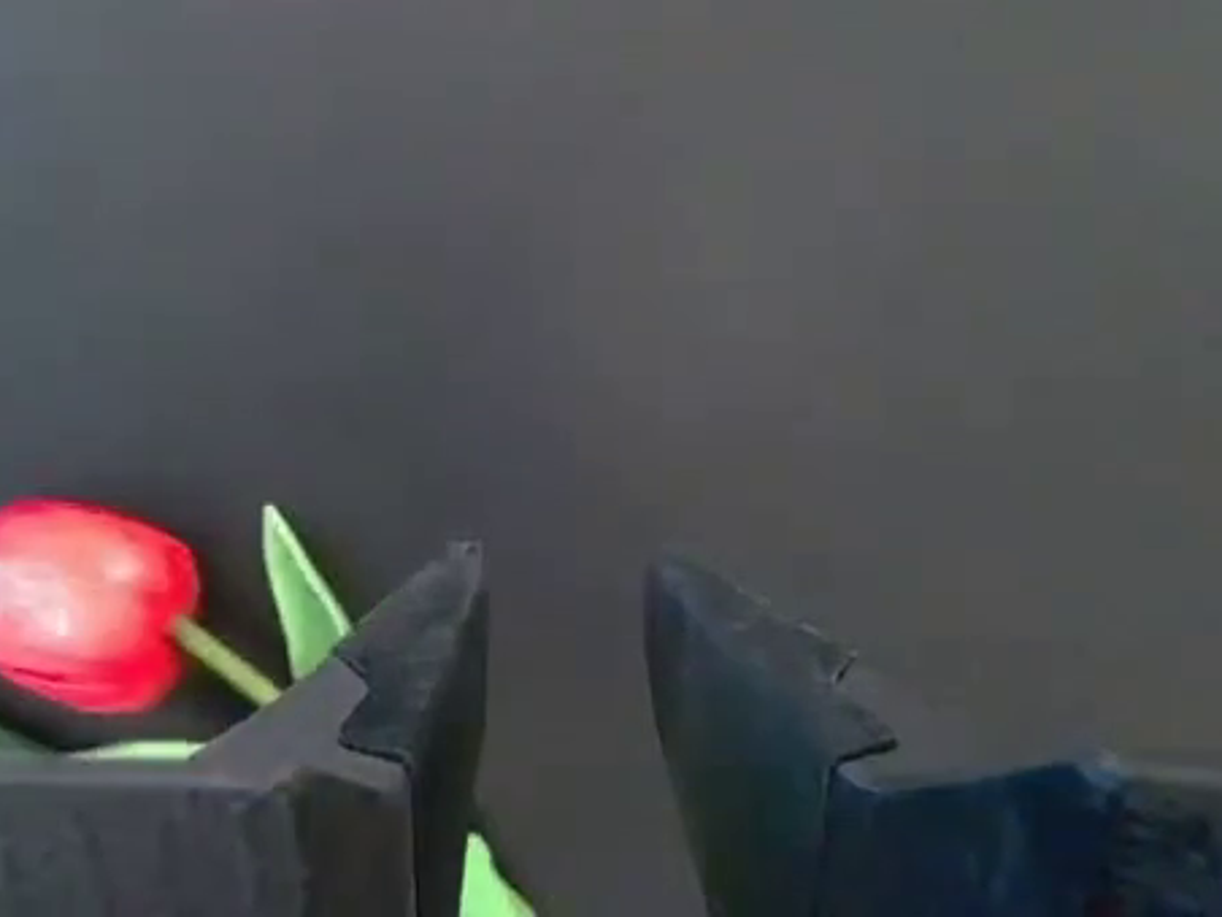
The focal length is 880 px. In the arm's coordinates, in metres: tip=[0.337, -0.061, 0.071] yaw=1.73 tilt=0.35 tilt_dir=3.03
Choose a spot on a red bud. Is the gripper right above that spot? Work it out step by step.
Red bud: pixel (68, 601)
Where the gripper would land: (505, 518)
Offset right in the picture ≈ -0.082 m
Offset up in the picture ≈ -0.010 m
Picture right, in the arm's axes = (cos(yaw), sin(yaw)) = (cos(1.73), sin(1.73)) = (-0.159, 0.987)
Picture up, in the arm's axes = (-sin(yaw), cos(yaw)) = (-0.987, -0.159)
Move = offset right × picture right + offset up × picture up = -0.082 × (-0.159, 0.987) + (-0.010) × (-0.987, -0.159) = (0.023, -0.079) m
Goal = tip + move = (0.337, -0.061) + (0.023, -0.079) = (0.360, -0.140) m
Length of the move = √(0.023² + (-0.079)²) = 0.082 m
Lined up (within 0.02 m)? 0.082 ≥ 0.02, so no
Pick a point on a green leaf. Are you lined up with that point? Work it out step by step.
Green leaf: pixel (309, 593)
Where the gripper would land: (505, 518)
Offset right in the picture ≈ -0.042 m
Offset up in the picture ≈ -0.014 m
Picture right, in the arm's axes = (cos(yaw), sin(yaw)) = (cos(1.73), sin(1.73)) = (-0.159, 0.987)
Picture up, in the arm's axes = (-sin(yaw), cos(yaw)) = (-0.987, -0.159)
Move = offset right × picture right + offset up × picture up = -0.042 × (-0.159, 0.987) + (-0.014) × (-0.987, -0.159) = (0.020, -0.039) m
Goal = tip + move = (0.337, -0.061) + (0.020, -0.039) = (0.357, -0.100) m
Length of the move = √(0.020² + (-0.039)²) = 0.044 m
Lined up (within 0.02 m)? 0.044 ≥ 0.02, so no
